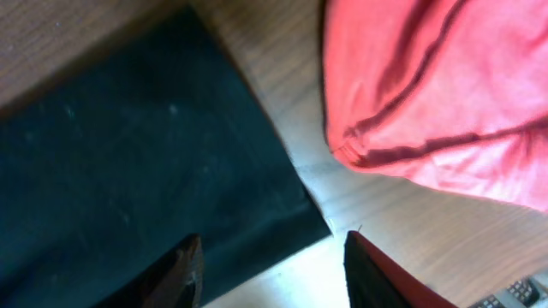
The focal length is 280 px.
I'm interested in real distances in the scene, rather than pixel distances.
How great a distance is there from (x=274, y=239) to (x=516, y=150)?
18.3 cm

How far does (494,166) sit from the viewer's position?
19.7 cm

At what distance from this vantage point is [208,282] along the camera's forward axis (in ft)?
0.661

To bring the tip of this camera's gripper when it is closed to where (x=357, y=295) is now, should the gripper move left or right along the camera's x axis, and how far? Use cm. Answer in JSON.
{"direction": "right", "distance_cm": 2.6}

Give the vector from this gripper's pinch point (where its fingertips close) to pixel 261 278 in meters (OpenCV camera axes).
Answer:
(-0.007, 0.062, 0.119)

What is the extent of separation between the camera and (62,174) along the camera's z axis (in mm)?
153

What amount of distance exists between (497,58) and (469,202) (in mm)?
115

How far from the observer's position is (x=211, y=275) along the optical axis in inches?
7.85

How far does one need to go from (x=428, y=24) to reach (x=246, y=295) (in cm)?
22.0

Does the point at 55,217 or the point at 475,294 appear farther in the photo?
the point at 475,294

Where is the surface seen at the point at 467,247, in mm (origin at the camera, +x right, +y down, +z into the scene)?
(176, 85, 247)

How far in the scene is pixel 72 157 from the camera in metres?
0.151

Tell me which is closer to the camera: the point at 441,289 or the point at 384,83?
the point at 384,83

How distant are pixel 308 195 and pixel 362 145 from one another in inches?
1.95

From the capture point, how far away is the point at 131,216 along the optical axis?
0.171 m

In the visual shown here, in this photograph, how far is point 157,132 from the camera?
0.503ft

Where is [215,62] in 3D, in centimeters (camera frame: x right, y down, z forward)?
(-2.9, -4.7, 14.4)

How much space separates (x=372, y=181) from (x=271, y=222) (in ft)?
0.251

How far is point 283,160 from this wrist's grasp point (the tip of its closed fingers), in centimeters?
8.6

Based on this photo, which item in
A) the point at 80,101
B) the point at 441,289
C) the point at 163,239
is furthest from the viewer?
the point at 441,289

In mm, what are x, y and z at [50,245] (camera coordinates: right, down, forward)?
(-136, 57, 169)

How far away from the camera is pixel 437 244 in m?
0.237

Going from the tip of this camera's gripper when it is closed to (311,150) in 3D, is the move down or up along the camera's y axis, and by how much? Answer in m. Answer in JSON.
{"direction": "up", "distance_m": 0.037}

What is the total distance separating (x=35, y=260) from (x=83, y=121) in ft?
0.328

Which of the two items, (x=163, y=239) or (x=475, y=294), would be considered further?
(x=475, y=294)

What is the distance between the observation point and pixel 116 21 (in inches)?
5.12

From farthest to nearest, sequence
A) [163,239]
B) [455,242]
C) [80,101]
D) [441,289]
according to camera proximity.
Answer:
1. [441,289]
2. [455,242]
3. [163,239]
4. [80,101]
